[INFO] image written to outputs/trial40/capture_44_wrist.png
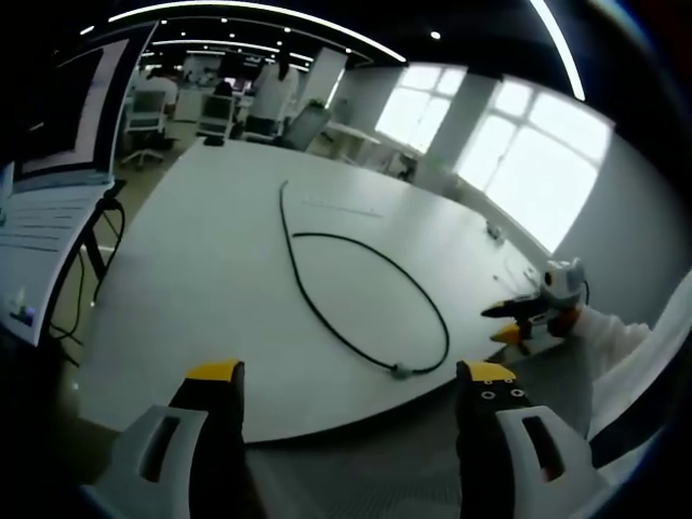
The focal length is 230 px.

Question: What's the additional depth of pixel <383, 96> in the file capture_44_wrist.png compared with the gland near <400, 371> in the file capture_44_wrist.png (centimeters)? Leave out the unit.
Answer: 342.9

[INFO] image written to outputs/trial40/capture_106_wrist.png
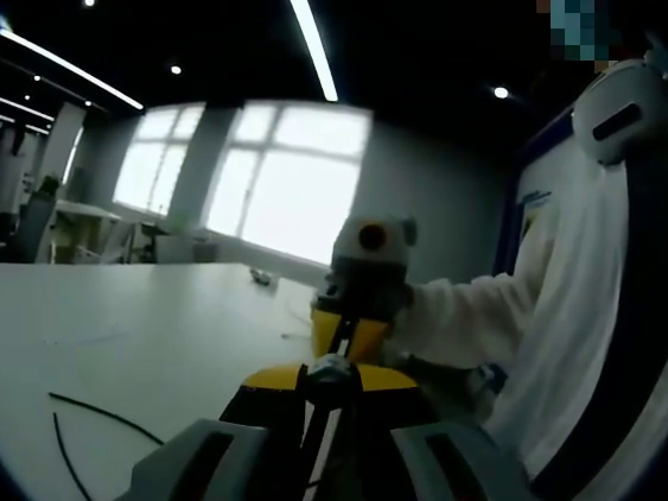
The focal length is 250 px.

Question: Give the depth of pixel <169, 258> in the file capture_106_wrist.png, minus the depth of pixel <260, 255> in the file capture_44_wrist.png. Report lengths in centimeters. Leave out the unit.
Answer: 94.7

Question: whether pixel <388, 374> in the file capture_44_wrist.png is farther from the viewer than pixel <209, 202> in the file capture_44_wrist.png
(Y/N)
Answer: N

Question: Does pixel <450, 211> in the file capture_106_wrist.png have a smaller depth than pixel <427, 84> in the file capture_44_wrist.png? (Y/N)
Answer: Y

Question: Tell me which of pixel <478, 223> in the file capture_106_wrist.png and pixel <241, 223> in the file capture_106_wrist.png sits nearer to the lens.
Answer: pixel <478, 223> in the file capture_106_wrist.png

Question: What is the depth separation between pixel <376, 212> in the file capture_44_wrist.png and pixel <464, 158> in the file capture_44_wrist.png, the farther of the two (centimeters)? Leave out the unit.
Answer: 174.3

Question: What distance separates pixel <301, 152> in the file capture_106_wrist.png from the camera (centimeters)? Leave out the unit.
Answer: 257.2

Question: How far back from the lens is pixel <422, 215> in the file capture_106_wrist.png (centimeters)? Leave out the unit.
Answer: 234.2

